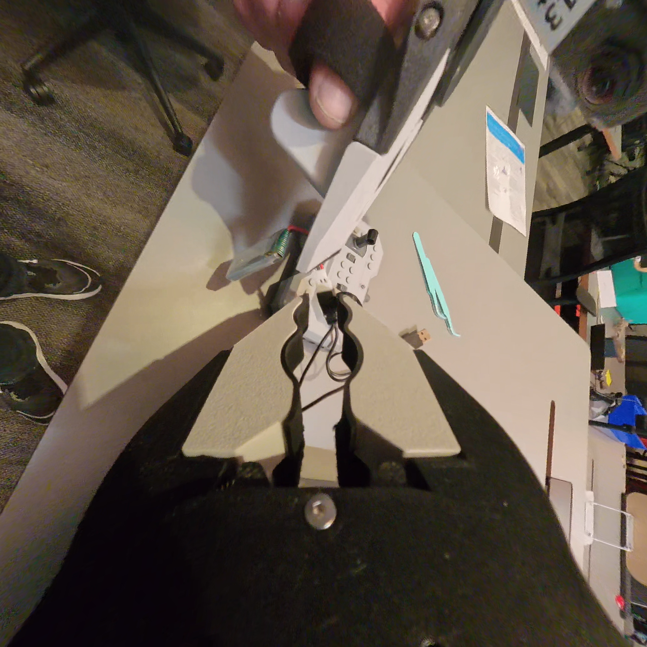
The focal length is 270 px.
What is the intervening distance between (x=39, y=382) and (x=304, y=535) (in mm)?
1073

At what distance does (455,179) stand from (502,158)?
25.8cm

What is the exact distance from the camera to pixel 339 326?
12.8cm

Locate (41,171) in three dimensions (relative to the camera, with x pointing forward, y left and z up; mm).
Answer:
(849, 882, 477)

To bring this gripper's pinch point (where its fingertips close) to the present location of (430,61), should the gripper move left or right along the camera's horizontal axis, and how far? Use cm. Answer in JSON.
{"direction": "right", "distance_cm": 3.5}

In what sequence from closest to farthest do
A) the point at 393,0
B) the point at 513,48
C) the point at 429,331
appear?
the point at 393,0 < the point at 429,331 < the point at 513,48

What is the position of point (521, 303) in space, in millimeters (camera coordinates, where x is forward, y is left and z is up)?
(414, -302, 30)

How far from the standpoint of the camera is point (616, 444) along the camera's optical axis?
1.59m

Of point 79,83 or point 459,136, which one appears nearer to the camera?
point 459,136

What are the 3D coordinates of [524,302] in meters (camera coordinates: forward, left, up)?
(0.418, -0.309, 0.033)

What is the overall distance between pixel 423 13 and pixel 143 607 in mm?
158

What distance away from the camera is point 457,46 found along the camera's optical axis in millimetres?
108

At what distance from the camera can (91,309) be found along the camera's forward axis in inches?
34.96

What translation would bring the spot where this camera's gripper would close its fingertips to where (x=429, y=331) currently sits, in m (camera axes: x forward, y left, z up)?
(0.140, -0.113, -0.023)

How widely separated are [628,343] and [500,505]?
118.61 inches

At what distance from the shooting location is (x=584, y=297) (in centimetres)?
135.5

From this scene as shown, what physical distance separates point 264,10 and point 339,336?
0.589 ft

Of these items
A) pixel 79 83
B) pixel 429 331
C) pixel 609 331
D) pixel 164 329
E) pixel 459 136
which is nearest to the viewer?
pixel 164 329

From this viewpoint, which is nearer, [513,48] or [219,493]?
[219,493]

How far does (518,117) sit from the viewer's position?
2.573 feet

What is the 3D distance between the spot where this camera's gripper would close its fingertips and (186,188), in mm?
115

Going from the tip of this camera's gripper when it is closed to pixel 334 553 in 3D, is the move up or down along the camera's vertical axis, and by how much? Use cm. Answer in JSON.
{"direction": "down", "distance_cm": 5.2}

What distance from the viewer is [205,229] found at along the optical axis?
0.18 m

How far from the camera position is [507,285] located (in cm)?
39.4

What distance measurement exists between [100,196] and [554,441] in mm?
1382

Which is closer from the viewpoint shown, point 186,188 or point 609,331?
point 186,188

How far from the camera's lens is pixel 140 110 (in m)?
1.00
